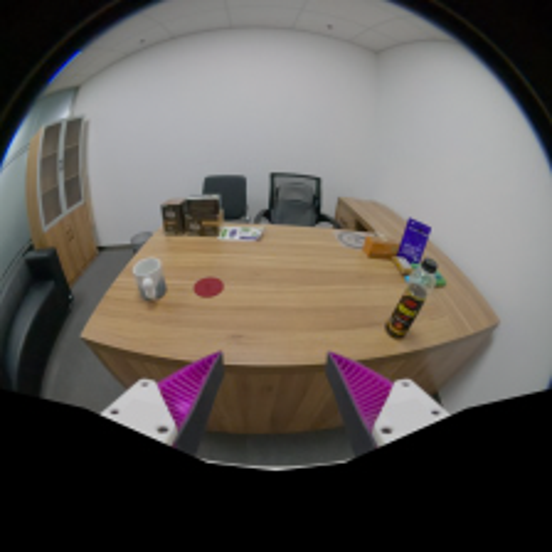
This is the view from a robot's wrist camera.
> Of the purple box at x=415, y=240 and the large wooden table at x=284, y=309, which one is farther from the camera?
The purple box.
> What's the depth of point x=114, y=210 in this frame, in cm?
About 184.8 cm.
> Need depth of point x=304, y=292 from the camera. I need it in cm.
About 63.8 cm.
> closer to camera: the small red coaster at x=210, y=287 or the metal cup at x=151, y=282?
The metal cup.
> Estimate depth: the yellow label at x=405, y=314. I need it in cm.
About 44.8 cm.
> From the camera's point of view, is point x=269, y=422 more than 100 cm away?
No.
